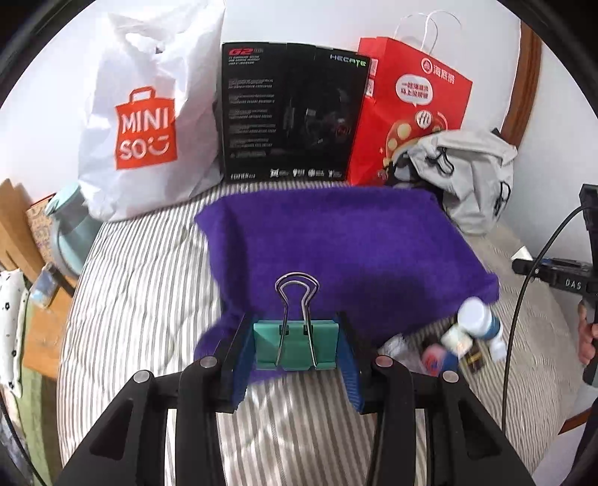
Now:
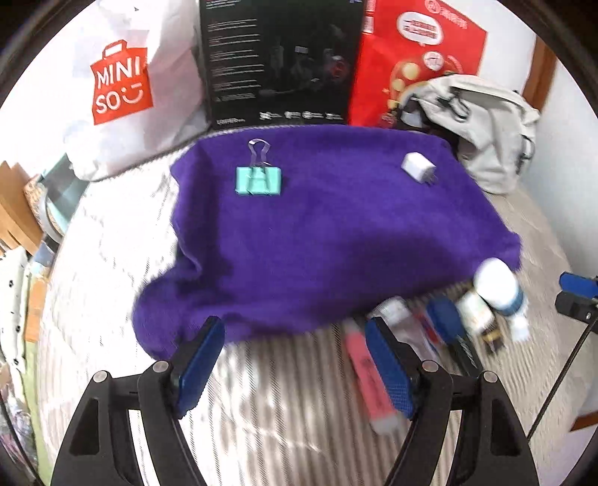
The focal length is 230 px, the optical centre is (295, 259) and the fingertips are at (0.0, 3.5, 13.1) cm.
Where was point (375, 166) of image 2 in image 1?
[373, 222]
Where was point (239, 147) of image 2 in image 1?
[259, 206]
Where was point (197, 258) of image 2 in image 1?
[239, 309]
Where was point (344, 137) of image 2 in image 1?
[347, 196]
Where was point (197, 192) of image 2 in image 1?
[230, 247]
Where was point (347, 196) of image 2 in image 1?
[351, 250]
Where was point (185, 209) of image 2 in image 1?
[223, 264]
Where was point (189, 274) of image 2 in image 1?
[233, 324]
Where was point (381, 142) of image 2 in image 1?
[378, 201]
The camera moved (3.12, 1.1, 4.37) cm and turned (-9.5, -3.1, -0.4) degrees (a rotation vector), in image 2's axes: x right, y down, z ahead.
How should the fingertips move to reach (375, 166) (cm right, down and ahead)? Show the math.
Match in image 1: (373, 222)
Lens distortion: too large to triangulate
Depth by eye ≈ 25.7 cm
Right of the camera ≈ 10.0 cm
Down from the camera ≈ -11.5 cm
From the fingertips = (right, down, depth) − fingertips = (10.0, -11.5, 25.7) − (0.0, 3.5, 13.1) = (10.0, -15.0, 12.6) cm
Between the fingers? no
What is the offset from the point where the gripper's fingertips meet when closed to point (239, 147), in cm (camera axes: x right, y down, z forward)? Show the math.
Match in image 1: (259, 206)
Lens distortion: too large to triangulate
Depth by eye ≈ 23.3 cm
Right of the camera ≈ -6.4 cm
Down from the camera ≈ -12.6 cm
From the fingertips = (right, down, depth) − fingertips = (-6.4, -12.6, 23.3) − (0.0, 3.5, 13.1) = (-6.4, -16.1, 10.2) cm
Between the fingers? no
